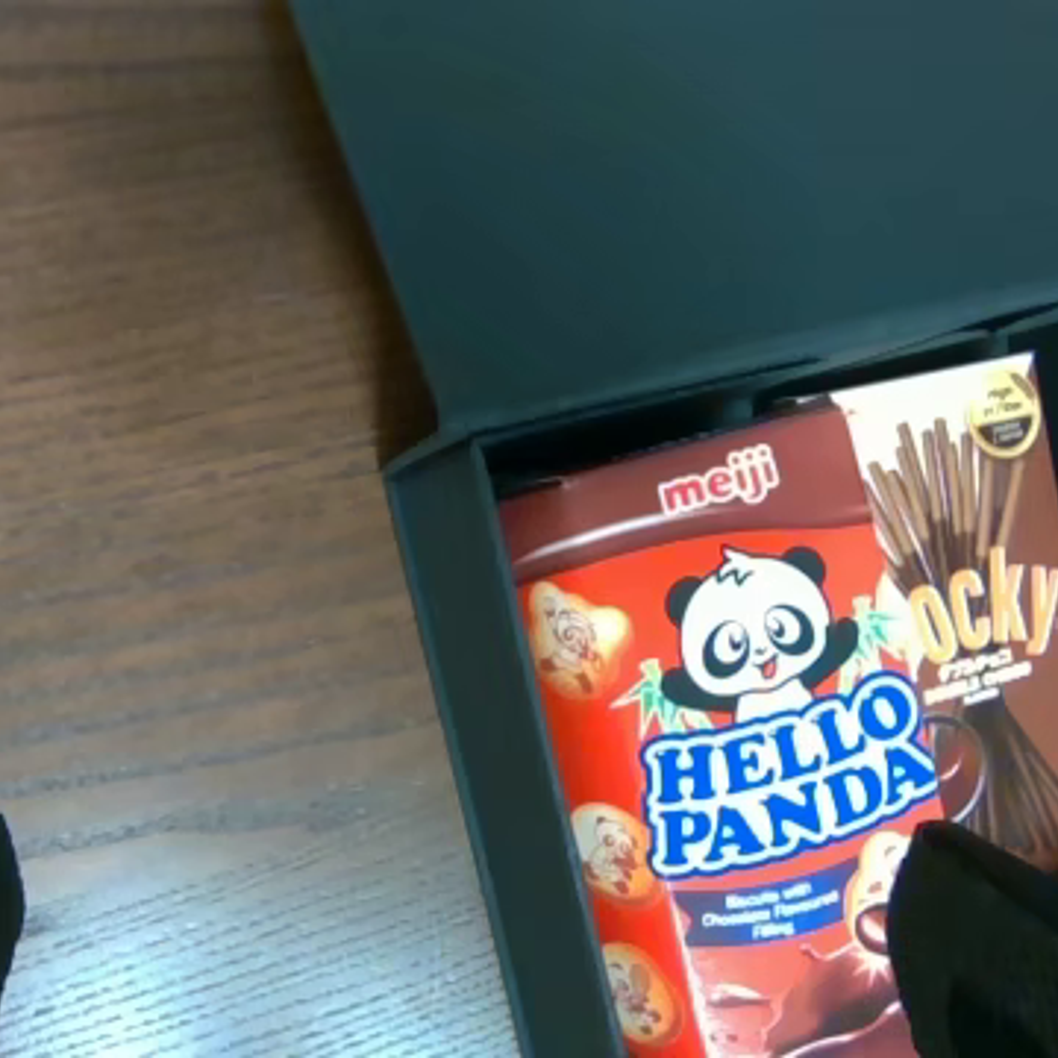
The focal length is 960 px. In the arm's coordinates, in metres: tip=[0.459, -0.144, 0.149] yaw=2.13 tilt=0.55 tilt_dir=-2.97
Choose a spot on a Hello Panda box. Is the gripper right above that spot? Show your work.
Hello Panda box: pixel (803, 618)
Where the gripper would land: (308, 687)
Error right in the image ≈ 0.085 m
Error up in the image ≈ 0.021 m
Image right, in the arm's axes = (cos(yaw), sin(yaw)) = (cos(2.13), sin(2.13)) = (-0.531, 0.848)
Image up, in the arm's axes = (-sin(yaw), cos(yaw)) = (-0.848, -0.531)
Move = error right · image right + error up · image up = 0.085 · (-0.531, 0.848) + 0.021 · (-0.848, -0.531) = (-0.063, 0.061) m
Target = tip + move = (0.459, -0.144) + (-0.063, 0.061) = (0.396, -0.083) m
Distance to move = √((-0.063)² + 0.061²) = 0.088 m
Lined up (within 0.02 m)? 0.088 ≥ 0.02, so no
